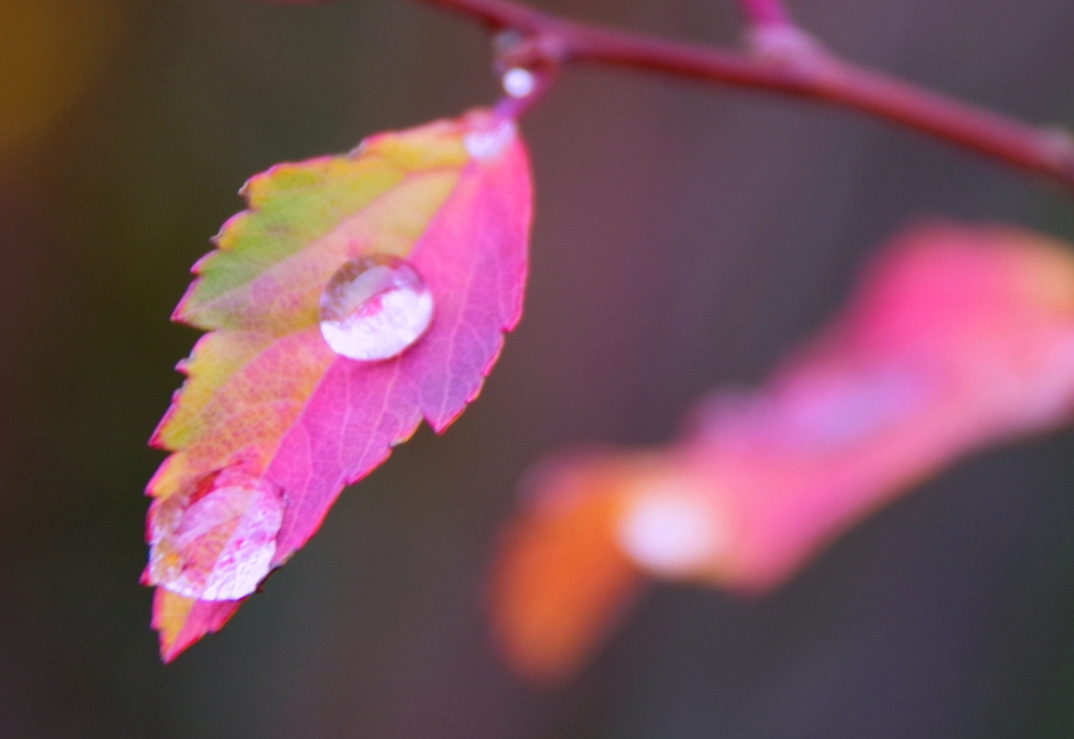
### the depth at the pink and green leaf at [287, 355]?
5.2 centimetres

### From where this photo was taken, how far away is the water droplet at [215, 536]?
5.1 centimetres

### Tell me if the spot at [326, 419] is nearer to the camera than 3.4 centimetres. (Y/N)
N

### Need depth of the spot at [329, 444] from the camera.
5.0 centimetres

### I need to know: is the spot at [477, 178] over 2.4 centimetres from the camera? (Y/N)
Y

### So how far away from us is the spot at [424, 355] in this picture?
5.2 centimetres

### dist the pink and green leaf at [287, 355] to the water droplet at [215, 536]?
0.8 centimetres

